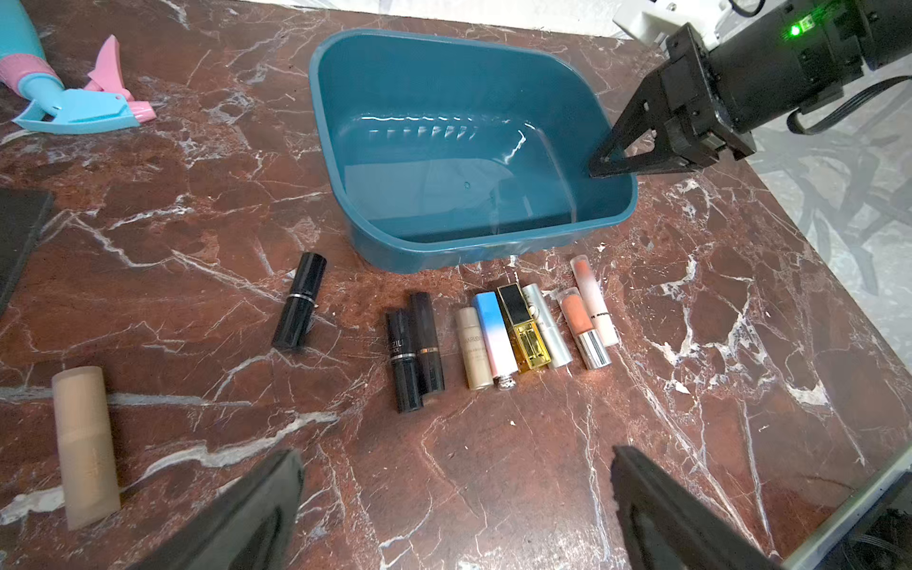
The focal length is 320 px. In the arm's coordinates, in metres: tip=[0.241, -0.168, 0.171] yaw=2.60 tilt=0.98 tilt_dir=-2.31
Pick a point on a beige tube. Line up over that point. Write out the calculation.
Beige tube: at (80, 404)
Spot straight below the gripper: (393, 463)
Gap right in the image: about -0.189 m
Gap up in the image: about 0.030 m
Image right, in the arm's axes = (cos(yaw), sin(yaw)) = (cos(2.60), sin(2.60)) = (-0.857, 0.516)
Image up, in the arm's axes = (-sin(yaw), cos(yaw)) = (-0.516, -0.857)
Move = gap right * image right + gap up * image up = -0.189 * (-0.857, 0.516) + 0.030 * (-0.516, -0.857) = (0.146, -0.123) m
New position = tip + move = (0.241, -0.168) + (0.146, -0.123) = (0.387, -0.291) m
Distance to move = sqrt(0.146^2 + (-0.123)^2) = 0.191 m
Lined up to begin with (within 0.02 m)? 0.191 >= 0.02, so no
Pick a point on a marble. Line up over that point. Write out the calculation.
Marble: at (755, 384)
Spot straight below the gripper: (393, 463)
Gap right in the image: about 0.396 m
Gap up in the image: about 0.070 m
Image right, in the arm's axes = (cos(yaw), sin(yaw)) = (cos(2.60), sin(2.60)) = (-0.857, 0.516)
Image up, in the arm's axes = (-sin(yaw), cos(yaw)) = (-0.516, -0.857)
Move = gap right * image right + gap up * image up = 0.396 * (-0.857, 0.516) + 0.070 * (-0.516, -0.857) = (-0.375, 0.144) m
New position = tip + move = (0.241, -0.168) + (-0.375, 0.144) = (-0.134, -0.024) m
Distance to move = sqrt((-0.375)^2 + 0.144^2) = 0.402 m
Lined up to begin with (within 0.02 m)? 0.402 >= 0.02, so no
